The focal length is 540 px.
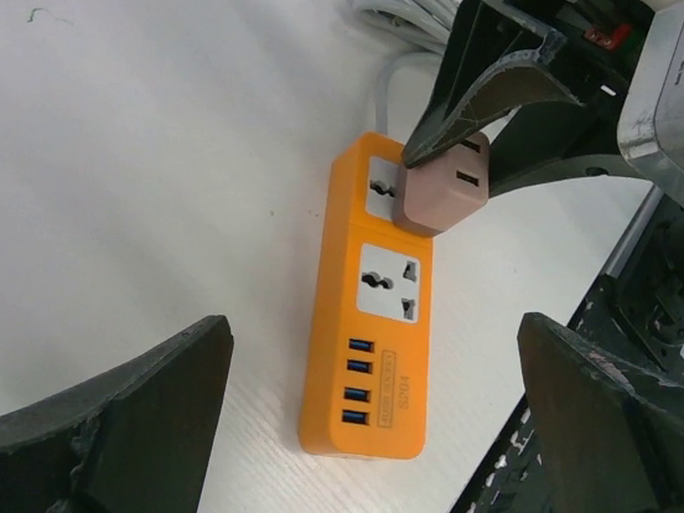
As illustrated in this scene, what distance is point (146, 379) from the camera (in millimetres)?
98

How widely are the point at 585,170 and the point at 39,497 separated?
19.7 cm

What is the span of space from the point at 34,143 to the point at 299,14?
16.6cm

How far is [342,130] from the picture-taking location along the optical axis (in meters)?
0.308

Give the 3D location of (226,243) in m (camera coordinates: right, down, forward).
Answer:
(-0.054, -0.006, 0.257)

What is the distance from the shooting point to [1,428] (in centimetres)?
7.8

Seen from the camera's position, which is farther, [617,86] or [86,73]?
[86,73]

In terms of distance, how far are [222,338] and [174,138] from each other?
14.9cm

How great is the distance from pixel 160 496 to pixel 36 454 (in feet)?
0.137

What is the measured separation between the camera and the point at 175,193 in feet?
0.830

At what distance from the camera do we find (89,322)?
22.1cm

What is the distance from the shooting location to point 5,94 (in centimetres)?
23.4

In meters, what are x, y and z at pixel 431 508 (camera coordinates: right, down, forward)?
(0.045, 0.125, 0.262)

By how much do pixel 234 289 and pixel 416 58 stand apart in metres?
0.204

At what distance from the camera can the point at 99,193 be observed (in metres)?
0.238

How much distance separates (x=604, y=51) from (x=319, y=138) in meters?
0.179

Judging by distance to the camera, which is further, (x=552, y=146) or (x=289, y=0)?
(x=289, y=0)

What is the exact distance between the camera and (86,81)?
0.822ft

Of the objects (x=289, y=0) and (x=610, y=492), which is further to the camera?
(x=289, y=0)

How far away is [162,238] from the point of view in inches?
9.60

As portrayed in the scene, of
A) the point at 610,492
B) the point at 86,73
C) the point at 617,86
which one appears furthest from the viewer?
the point at 86,73

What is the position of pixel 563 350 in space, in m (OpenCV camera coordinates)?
(0.047, 0.020, 0.111)

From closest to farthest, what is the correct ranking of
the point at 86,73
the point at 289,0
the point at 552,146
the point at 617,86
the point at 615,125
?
the point at 617,86, the point at 615,125, the point at 552,146, the point at 86,73, the point at 289,0
